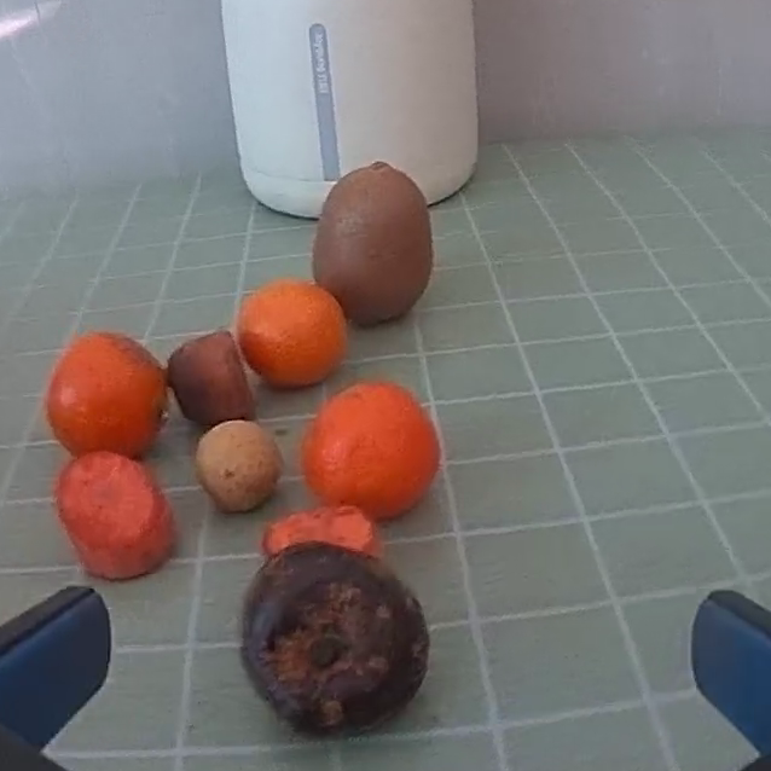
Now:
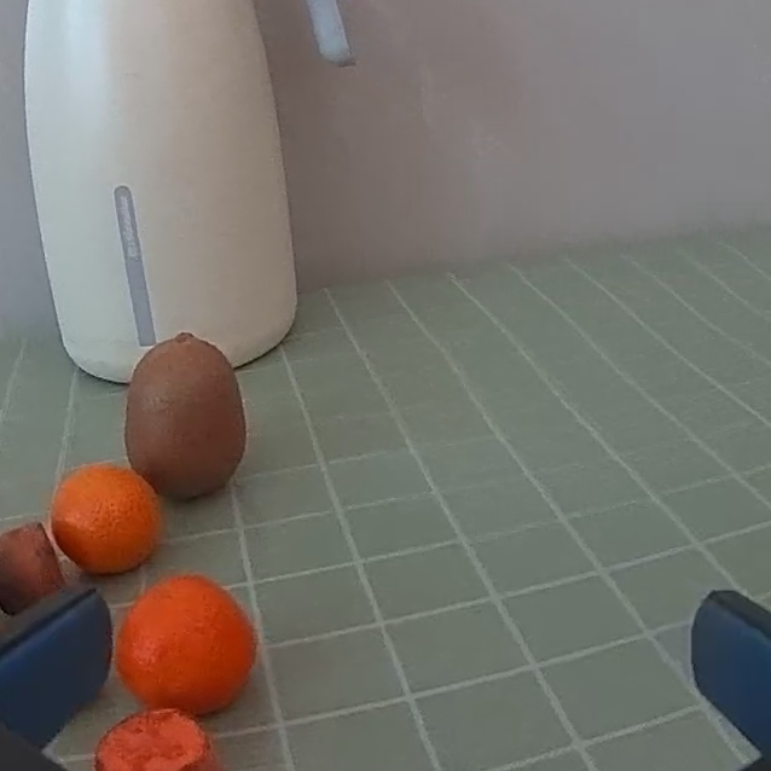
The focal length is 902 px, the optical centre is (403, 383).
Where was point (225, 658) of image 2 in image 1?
[412, 461]
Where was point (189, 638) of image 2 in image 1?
[379, 438]
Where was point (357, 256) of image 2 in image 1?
[533, 114]
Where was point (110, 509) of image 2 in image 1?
[299, 321]
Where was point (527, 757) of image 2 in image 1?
[693, 582]
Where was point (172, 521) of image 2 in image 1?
[355, 343]
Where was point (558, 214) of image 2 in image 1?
[732, 91]
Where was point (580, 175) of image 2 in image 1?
[755, 56]
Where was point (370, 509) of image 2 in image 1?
[548, 344]
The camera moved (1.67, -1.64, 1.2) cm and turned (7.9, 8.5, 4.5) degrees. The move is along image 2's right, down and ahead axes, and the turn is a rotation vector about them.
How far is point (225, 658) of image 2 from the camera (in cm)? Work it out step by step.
Match in image 1: (412, 461)
Lens distortion: too large to triangulate
Depth ≈ 22.8 cm
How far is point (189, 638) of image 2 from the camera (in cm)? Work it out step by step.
Match in image 1: (379, 438)
Lens distortion: too large to triangulate
Depth ≈ 22.5 cm
